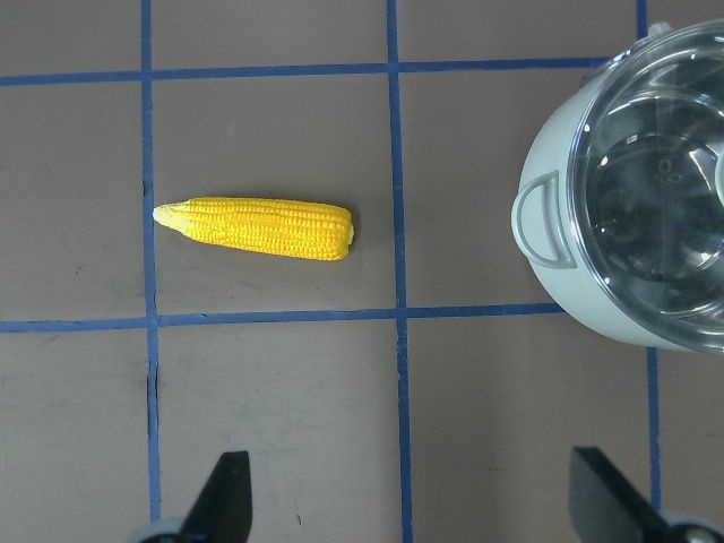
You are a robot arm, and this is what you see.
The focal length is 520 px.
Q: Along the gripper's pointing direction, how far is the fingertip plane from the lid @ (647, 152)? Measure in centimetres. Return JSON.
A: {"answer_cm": 31.0}
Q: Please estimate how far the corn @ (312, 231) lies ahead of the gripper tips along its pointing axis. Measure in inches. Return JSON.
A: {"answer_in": 12.0}
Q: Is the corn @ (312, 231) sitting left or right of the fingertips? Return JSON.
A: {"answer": "left"}
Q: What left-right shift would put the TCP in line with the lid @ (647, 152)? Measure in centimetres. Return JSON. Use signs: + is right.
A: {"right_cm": 23.4}
